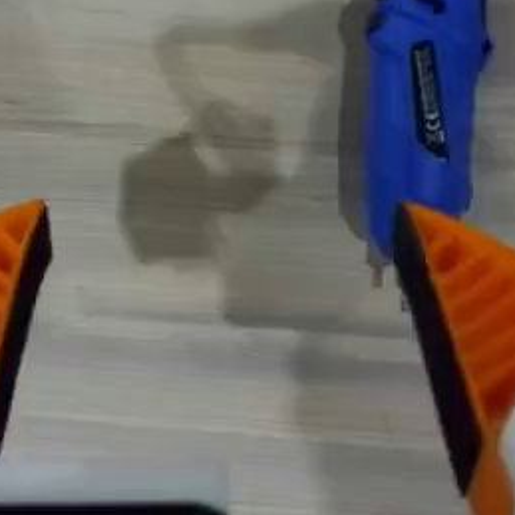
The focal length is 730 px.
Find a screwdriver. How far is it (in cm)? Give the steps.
Location: (426, 32)
Endpoints: (362, 47), (489, 51)
Span in the image = sqrt((489 - 362)^2 + (51 - 47)^2) = 127 px
Real span: about 5.5 cm
Distance = focal length * real span / span in the image = 730 * 5.5 / 127 = 31.6 cm
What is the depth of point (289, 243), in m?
0.363
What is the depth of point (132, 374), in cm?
37.5
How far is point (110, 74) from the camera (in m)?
0.351
